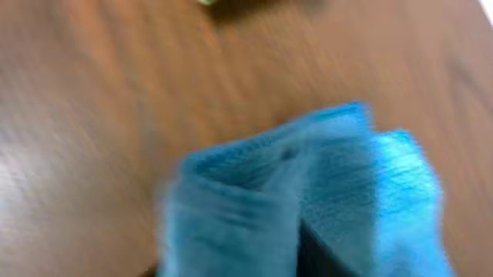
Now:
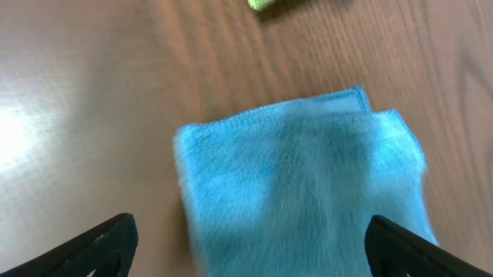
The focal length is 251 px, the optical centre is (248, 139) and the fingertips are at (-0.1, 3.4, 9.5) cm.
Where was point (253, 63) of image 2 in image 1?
[209, 75]
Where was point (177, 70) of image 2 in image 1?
[101, 85]
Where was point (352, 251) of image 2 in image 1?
out of view
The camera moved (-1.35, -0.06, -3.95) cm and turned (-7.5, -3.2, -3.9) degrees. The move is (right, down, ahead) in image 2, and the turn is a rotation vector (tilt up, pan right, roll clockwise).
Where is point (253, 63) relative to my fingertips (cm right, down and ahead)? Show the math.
In image 1: (209, 75)
Lens distortion: small
Without the rotation = (209, 75) rotated by (7.5, 3.2, 3.9) degrees = (228, 37)
Shift in y = 37 - 63 = -26 px
Pixels from centre = 37 - 139 = -102 px
Depth = (focal length * move down - pixels from centre * move ahead) / shift = (251 * (-0.06) - (-102) * (-3.95)) / (-26) = (-15.06 - 402.9) / (-26) = -417.96 / (-26) = 16.1 cm
Right of the camera = (x - centre x) * depth / focal length = (253 - 248) * 16.1 / 251 = 0.3 cm
Down from the camera = (y - centre y) * depth / focal length = (63 - 139) * 16.1 / 251 = -4.9 cm
From the fingertips = (right, down, depth) - fingertips = (0.3, -4.9, 16.1) - (-0.1, 3.4, 9.5) = (0.4, -8.3, 6.6) cm
Between the fingers? no
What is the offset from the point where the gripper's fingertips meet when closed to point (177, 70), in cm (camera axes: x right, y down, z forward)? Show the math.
In image 1: (101, 85)
Lens distortion: small
Without the rotation = (101, 85) rotated by (7.5, 3.2, 3.9) degrees = (119, 42)
Shift in x = 119 - 177 = -58 px
Pixels from centre = 119 - 248 = -129 px
Depth = (focal length * move right - pixels from centre * move ahead) / shift = (251 * (-1.35) - (-129) * (-3.95)) / (-58) = (-338.85 - 509.55) / (-58) = -848.4 / (-58) = 14.6 cm
Right of the camera = (x - centre x) * depth / focal length = (177 - 248) * 14.6 / 251 = -4.1 cm
Down from the camera = (y - centre y) * depth / focal length = (70 - 139) * 14.6 / 251 = -4.0 cm
From the fingertips = (right, down, depth) - fingertips = (-4.1, -4.0, 14.6) - (-0.1, 3.4, 9.5) = (-4.0, -7.4, 5.1) cm
Between the fingers? no
